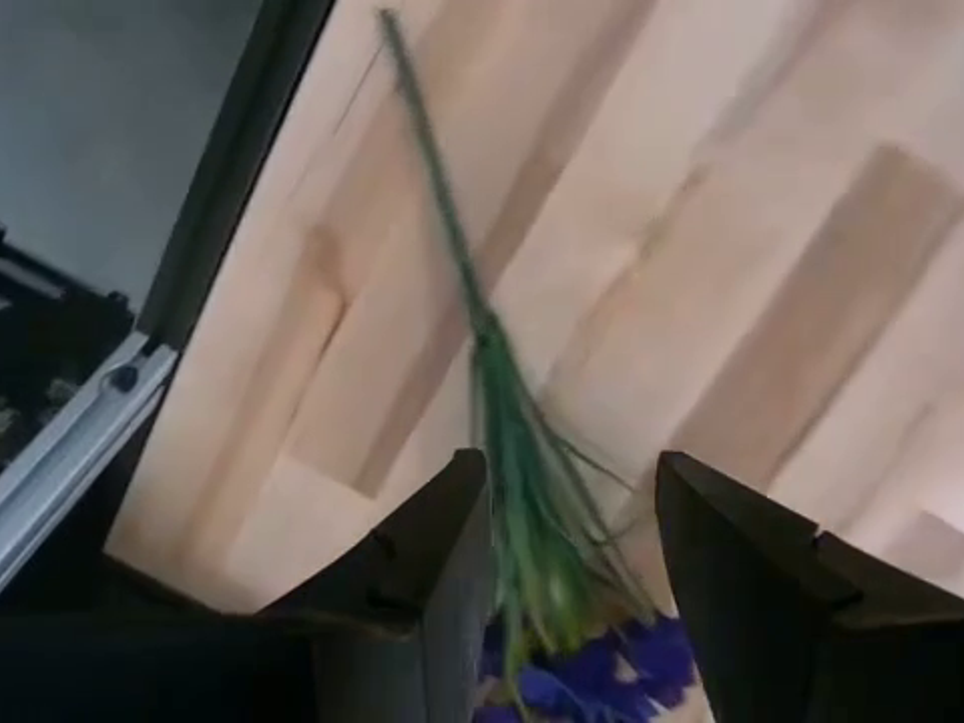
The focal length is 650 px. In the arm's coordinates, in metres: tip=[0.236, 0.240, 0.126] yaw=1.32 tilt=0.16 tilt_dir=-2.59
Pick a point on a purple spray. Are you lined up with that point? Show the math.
Purple spray: at (521, 503)
Going straight down, the gripper lands at: (596, 325)
Error right in the picture ≈ -0.026 m
Error up in the picture ≈ -0.064 m
Picture right, in the arm's axes = (cos(yaw), sin(yaw)) = (cos(1.32), sin(1.32)) = (0.248, 0.969)
Picture up, in the arm's axes = (-sin(yaw), cos(yaw)) = (-0.969, 0.248)
Move = error right × picture right + error up × picture up = -0.026 × (0.248, 0.969) + (-0.064) × (-0.969, 0.248) = (0.056, -0.041) m
New position = tip + move = (0.236, 0.240) + (0.056, -0.041) = (0.292, 0.199) m
Length of the move = √(0.056² + (-0.041)²) = 0.069 m
Lined up (within 0.02 m)? 0.069 ≥ 0.02, so no
